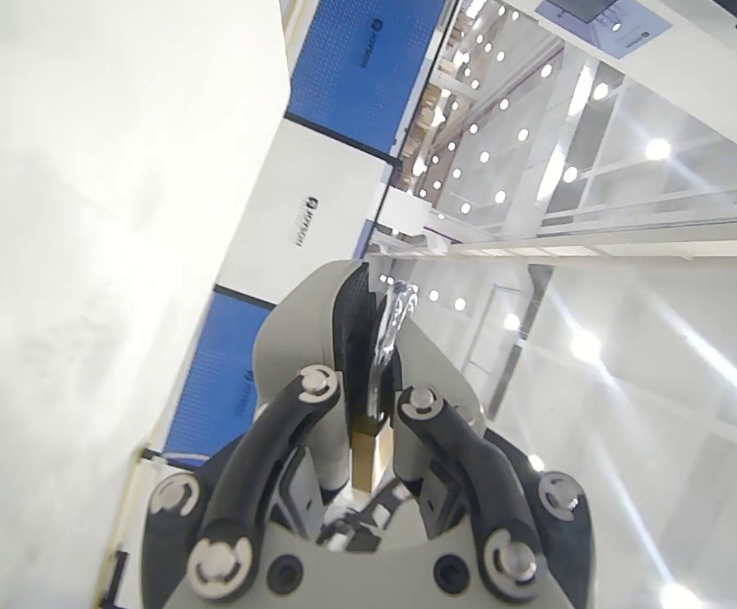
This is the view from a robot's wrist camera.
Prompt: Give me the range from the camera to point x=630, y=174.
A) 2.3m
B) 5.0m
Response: B

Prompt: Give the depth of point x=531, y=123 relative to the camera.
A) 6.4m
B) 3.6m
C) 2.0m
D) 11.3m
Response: A

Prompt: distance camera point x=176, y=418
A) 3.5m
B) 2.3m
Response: A

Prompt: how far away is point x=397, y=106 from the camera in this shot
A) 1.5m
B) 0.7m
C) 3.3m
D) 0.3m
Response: C

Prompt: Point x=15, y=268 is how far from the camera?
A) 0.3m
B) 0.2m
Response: B

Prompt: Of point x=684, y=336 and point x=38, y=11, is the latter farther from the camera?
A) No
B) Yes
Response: A

